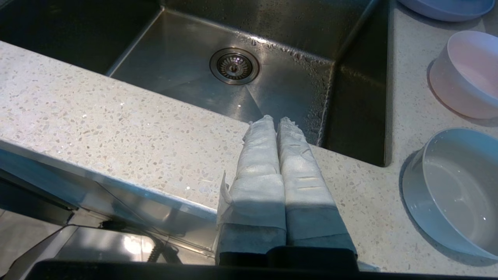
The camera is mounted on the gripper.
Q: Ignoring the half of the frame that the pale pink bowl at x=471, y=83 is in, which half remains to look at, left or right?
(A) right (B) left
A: (B) left
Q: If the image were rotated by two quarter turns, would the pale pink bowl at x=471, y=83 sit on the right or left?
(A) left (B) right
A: (A) left
